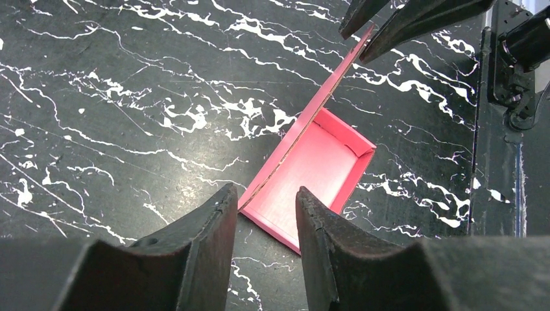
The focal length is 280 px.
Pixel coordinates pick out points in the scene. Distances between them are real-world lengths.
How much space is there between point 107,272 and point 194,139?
23.6cm

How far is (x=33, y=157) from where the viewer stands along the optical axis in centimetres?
23.0

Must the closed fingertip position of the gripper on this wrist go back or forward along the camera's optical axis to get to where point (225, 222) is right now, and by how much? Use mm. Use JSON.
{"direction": "back", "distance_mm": 42}

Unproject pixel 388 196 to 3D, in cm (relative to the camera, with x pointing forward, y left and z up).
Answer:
(29.8, -12.6, -4.1)

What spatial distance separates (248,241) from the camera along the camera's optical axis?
0.824 feet

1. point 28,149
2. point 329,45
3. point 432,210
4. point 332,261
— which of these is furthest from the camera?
point 329,45

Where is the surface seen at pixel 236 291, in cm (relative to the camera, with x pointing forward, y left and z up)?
(23.7, 2.9, -11.3)

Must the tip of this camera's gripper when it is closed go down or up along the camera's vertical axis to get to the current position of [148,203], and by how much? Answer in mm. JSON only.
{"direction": "down", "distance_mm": 21}

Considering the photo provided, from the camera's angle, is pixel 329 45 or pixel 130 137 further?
pixel 329 45

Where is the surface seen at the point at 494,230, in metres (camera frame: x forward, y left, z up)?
(0.319, -0.258, -0.083)

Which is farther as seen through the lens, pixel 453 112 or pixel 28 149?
pixel 453 112

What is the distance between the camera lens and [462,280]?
30 millimetres

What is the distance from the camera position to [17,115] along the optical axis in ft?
0.773

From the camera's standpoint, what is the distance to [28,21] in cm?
26.0

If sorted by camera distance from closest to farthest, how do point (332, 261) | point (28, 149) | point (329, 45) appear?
1. point (332, 261)
2. point (28, 149)
3. point (329, 45)

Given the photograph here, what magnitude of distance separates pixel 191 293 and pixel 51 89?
0.890 feet

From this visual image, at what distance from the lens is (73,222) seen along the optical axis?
0.223 m

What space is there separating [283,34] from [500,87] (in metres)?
0.310

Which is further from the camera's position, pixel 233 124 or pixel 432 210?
pixel 432 210

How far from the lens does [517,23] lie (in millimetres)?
428

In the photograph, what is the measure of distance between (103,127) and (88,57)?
73 millimetres

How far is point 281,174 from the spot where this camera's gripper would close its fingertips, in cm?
12.4

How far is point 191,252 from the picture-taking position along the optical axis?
0.065 m

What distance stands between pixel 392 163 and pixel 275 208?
5.68 inches

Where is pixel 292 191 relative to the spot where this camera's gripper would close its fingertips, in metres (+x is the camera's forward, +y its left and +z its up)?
(0.121, -0.024, -0.014)

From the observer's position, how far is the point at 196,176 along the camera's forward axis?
256 mm

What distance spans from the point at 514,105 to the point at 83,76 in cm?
52.3
